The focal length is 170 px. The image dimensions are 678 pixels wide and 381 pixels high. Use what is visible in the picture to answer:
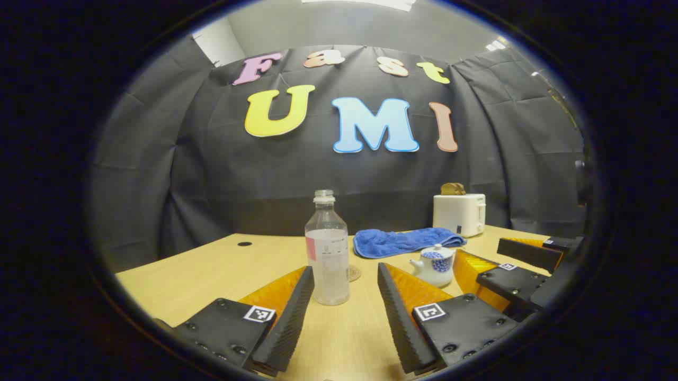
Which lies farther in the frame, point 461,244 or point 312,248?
point 461,244

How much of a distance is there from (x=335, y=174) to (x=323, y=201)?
50.1 cm

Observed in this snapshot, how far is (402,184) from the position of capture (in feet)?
2.36

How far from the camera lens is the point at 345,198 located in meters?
0.71

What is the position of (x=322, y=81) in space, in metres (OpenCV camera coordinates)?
(-0.095, -0.685, 0.722)

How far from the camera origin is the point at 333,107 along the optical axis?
0.72 m

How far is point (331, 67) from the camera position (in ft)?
2.38

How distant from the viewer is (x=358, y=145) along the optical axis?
2.351 feet

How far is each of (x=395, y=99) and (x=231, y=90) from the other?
1.00 metres

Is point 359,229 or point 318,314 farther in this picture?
point 359,229

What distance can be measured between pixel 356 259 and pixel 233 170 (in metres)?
0.70

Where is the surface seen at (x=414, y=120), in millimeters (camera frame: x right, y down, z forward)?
(377, -421, 731)

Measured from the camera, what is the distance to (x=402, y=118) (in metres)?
0.73

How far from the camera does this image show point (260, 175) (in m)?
0.70

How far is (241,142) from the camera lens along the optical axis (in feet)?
2.30

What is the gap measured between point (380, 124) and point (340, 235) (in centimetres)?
69.6

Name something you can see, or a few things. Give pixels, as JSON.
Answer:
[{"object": "water bottle", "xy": [328, 248]}]
